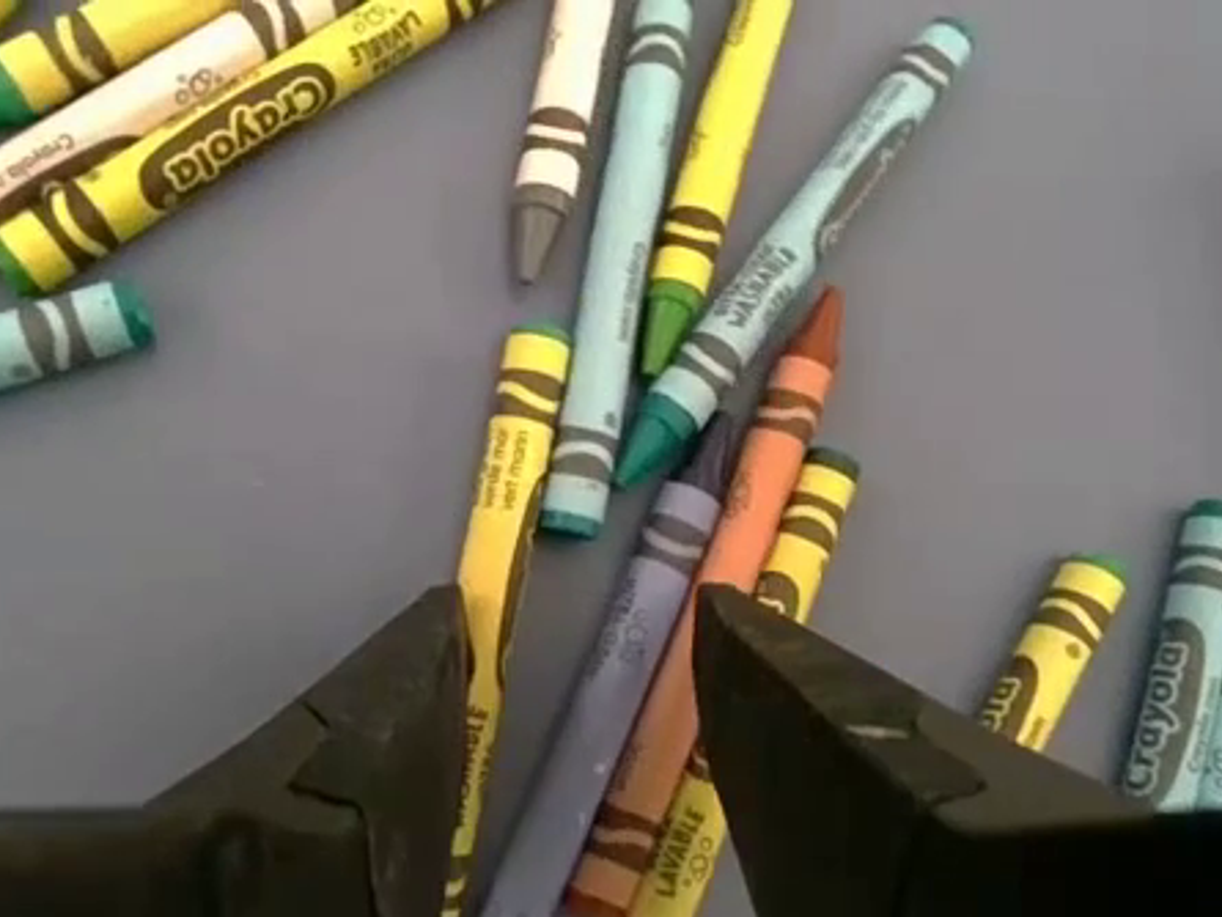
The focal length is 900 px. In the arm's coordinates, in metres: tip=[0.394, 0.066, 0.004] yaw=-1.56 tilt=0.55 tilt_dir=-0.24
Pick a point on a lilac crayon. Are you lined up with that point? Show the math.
Lilac crayon: at (611, 682)
Spot straight below the gripper: (562, 640)
Offset right in the image ≈ 0.006 m
Offset up in the image ≈ -0.005 m
Image right, in the arm's axes = (cos(yaw), sin(yaw)) = (cos(-1.56), sin(-1.56)) = (0.011, -1.000)
Image up, in the arm's axes = (-sin(yaw), cos(yaw)) = (1.000, 0.011)
Move = offset right * image right + offset up * image up = 0.006 * (0.011, -1.000) + (-0.005) * (1.000, 0.011) = (-0.005, -0.006) m
New position = tip + move = (0.394, 0.066) + (-0.005, -0.006) = (0.389, 0.060) m
Length of the move = sqrt((-0.005)^2 + (-0.006)^2) = 0.008 m
Lined up (within 0.02 m)? 0.008 < 0.02, so yes
